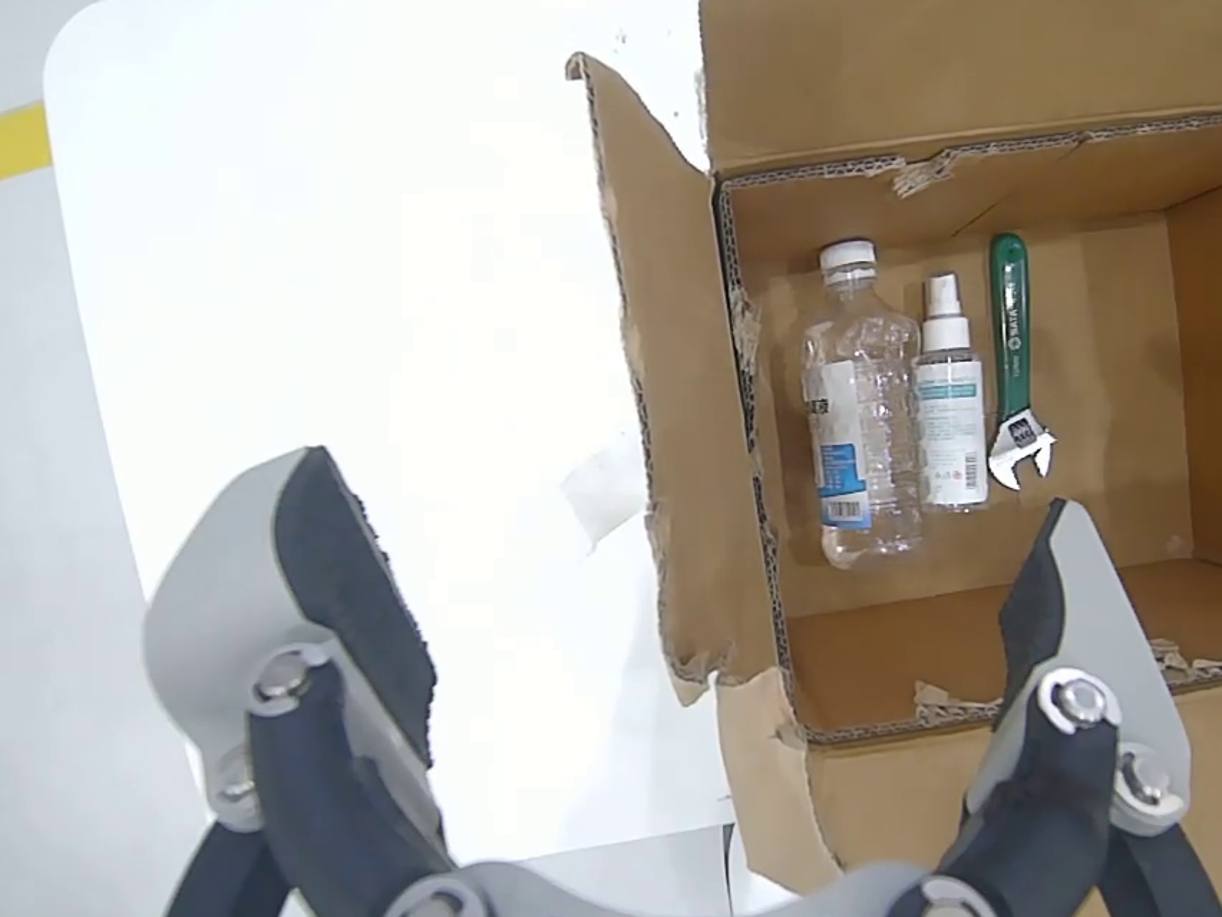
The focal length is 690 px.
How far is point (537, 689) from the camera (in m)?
0.44
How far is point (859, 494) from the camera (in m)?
0.38
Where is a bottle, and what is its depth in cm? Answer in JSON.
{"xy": [859, 353], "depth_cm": 38.4}
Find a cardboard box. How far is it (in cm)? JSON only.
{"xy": [1140, 10], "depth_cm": 22.0}
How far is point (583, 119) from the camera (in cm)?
41.3
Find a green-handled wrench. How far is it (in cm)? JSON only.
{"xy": [1019, 432], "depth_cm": 43.1}
